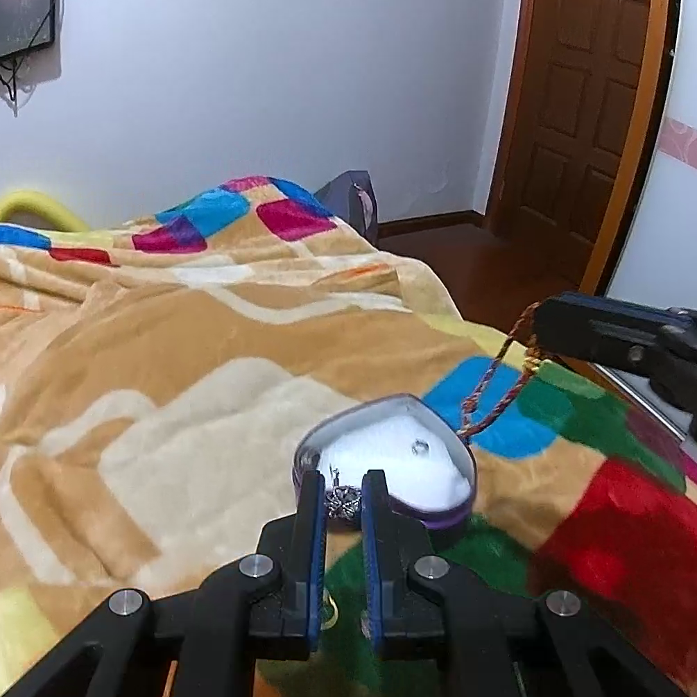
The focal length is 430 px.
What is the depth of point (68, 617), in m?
0.14
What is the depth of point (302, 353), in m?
0.34
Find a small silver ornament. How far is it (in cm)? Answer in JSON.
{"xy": [343, 503], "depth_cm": 21.1}
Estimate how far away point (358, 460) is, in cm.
24.8
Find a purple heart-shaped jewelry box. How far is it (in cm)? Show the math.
Position in the image: (401, 447)
Edges: (294, 457), (475, 464)
Apparent size = √((475 − 294)² + (464 − 457)²) = 181 px
Physical size ≈ 10.1 cm
Distance from the camera = focal length × physical size / apparent size = 430 × 10.1 / 181 = 24.0 cm
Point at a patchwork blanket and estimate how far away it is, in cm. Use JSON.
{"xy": [179, 374], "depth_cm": 30.0}
